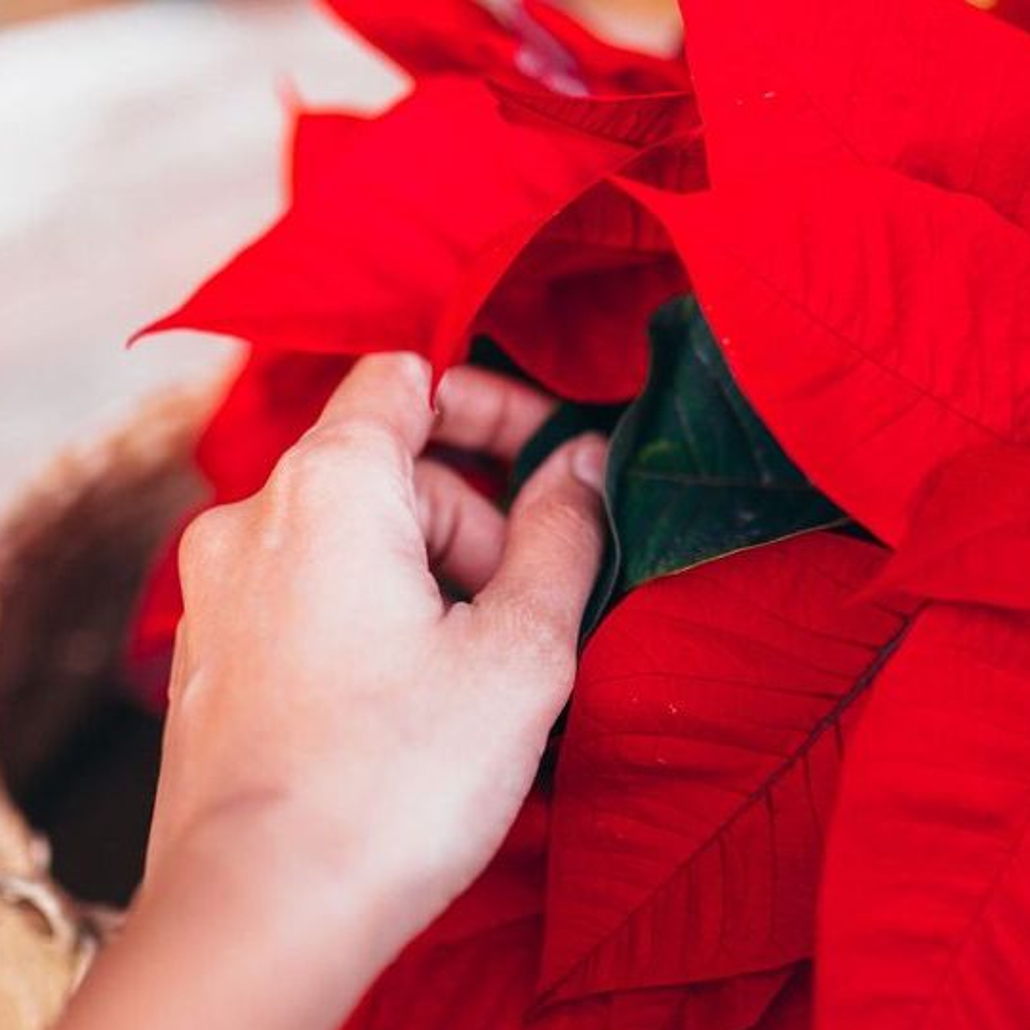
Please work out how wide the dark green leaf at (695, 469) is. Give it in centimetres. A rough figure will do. 6
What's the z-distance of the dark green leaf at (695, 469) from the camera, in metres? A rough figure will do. 0.56
